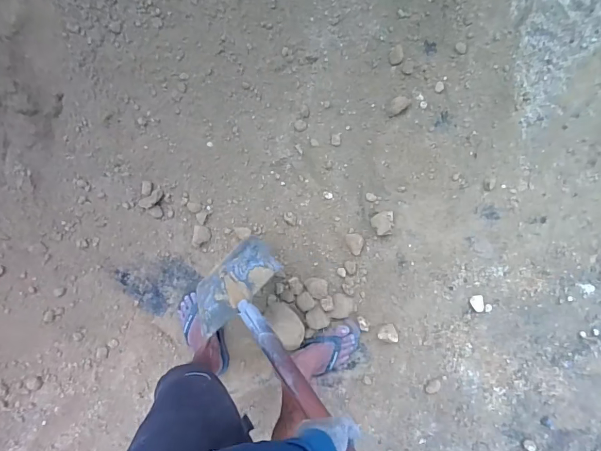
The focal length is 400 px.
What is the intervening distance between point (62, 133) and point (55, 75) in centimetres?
14.9

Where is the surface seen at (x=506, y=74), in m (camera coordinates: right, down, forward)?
(0.583, -0.428, 1.143)

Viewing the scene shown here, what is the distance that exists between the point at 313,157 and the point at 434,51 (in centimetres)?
45.3

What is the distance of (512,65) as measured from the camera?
114.0 cm

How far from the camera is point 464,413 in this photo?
1120 millimetres

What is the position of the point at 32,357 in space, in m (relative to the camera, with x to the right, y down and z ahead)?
(-0.747, 0.369, 1.126)

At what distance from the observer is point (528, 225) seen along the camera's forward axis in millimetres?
1135

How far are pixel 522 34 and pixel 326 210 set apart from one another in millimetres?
740

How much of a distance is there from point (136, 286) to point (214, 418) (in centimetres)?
64.2

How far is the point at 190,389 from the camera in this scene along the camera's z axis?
2.293 feet

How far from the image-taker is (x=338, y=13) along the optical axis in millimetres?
1083

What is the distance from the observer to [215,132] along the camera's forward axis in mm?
1086

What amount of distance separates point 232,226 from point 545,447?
3.466 feet

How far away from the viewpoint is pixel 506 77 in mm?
1144

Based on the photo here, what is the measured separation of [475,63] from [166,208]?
0.967 m

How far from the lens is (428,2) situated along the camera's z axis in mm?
1108

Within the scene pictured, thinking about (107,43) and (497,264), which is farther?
(497,264)

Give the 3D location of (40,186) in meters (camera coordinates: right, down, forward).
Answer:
(-0.708, -0.106, 1.102)

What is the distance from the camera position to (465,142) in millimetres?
1156

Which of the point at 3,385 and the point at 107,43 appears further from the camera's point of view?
the point at 3,385
